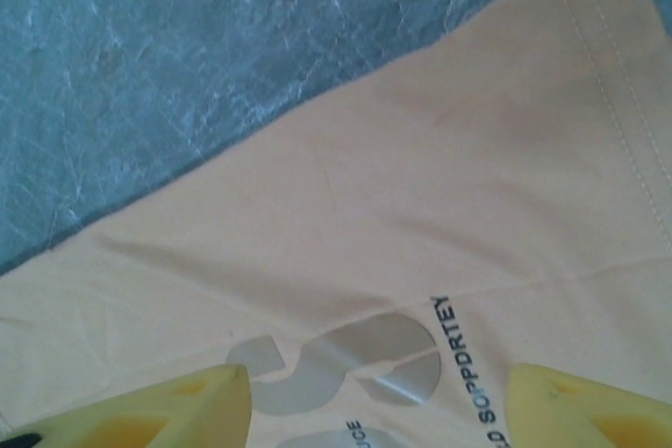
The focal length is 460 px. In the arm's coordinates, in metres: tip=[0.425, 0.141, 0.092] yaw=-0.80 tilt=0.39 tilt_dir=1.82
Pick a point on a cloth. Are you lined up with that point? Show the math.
Cloth: pixel (499, 203)
Where the gripper would land: (446, 264)
Gap right in the picture ~ 0.016 m
Gap up in the picture ~ 0.024 m
Picture right, in the arm's axes = (cos(yaw), sin(yaw)) = (cos(-0.80), sin(-0.80)) = (0.697, -0.717)
Picture up, in the arm's axes = (-sin(yaw), cos(yaw)) = (0.717, 0.697)
Move = gap right * picture right + gap up * picture up = 0.016 * (0.697, -0.717) + 0.024 * (0.717, 0.697) = (0.028, 0.005) m
Target = tip + move = (0.425, 0.141) + (0.028, 0.005) = (0.453, 0.146) m
Distance to move = sqrt(0.028**2 + 0.005**2) = 0.028 m
Lined up (within 0.02 m)? 0.028 >= 0.02, so no
